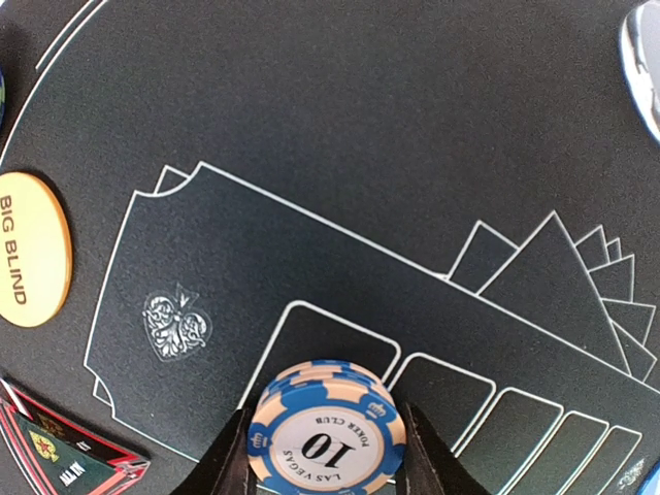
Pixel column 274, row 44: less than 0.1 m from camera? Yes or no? Yes.
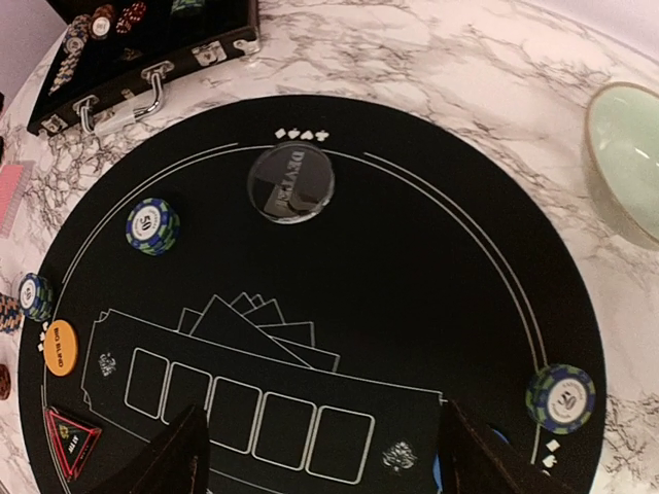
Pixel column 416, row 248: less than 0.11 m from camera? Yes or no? No.
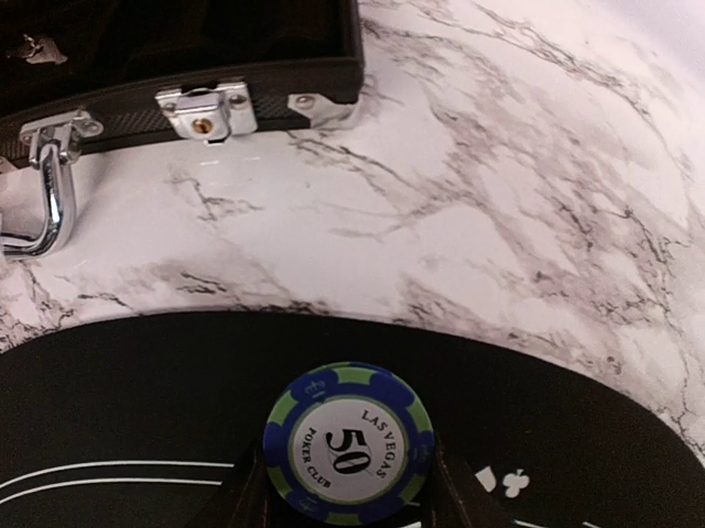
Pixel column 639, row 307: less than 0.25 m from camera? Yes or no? Yes.
